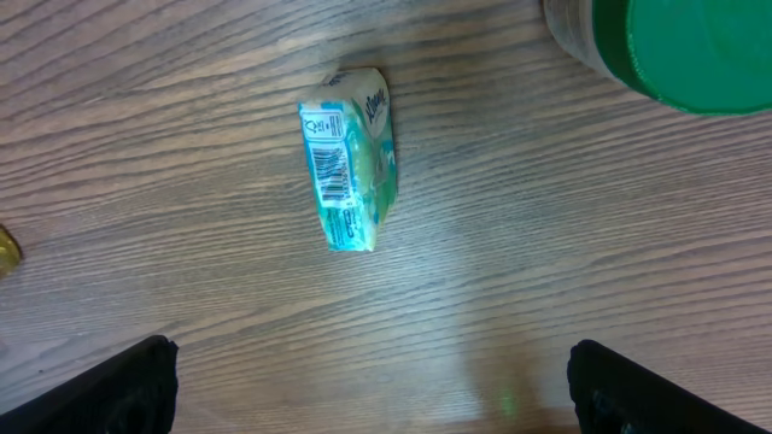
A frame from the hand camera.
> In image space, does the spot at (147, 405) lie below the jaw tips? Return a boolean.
True.
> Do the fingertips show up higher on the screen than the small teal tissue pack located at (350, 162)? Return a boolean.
False.
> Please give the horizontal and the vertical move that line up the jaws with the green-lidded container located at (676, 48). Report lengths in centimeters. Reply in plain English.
Correction is 7.6 cm to the right and 6.9 cm up.
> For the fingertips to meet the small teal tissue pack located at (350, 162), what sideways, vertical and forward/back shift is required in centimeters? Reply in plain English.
1.4 cm to the left, 2.5 cm up and 8.1 cm forward in the gripper frame.
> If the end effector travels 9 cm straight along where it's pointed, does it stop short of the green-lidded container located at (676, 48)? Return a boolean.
false
